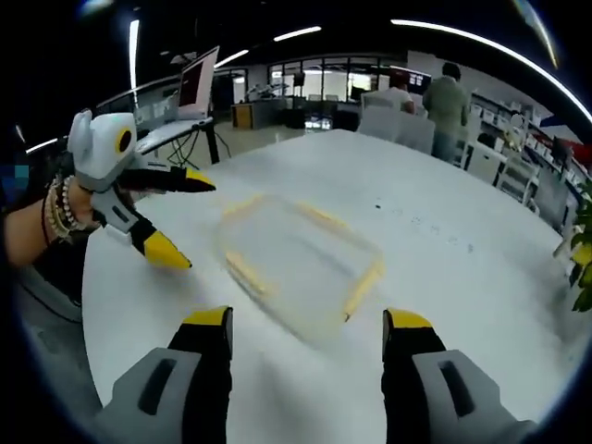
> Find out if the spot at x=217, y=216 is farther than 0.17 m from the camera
Yes
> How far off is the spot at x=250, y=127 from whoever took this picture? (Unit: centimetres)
436.3 cm
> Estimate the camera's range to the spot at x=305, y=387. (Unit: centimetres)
13.9 cm
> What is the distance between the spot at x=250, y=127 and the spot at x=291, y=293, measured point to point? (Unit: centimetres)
503.4 cm
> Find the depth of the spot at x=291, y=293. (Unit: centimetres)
22.6 cm
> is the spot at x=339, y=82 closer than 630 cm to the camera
Yes
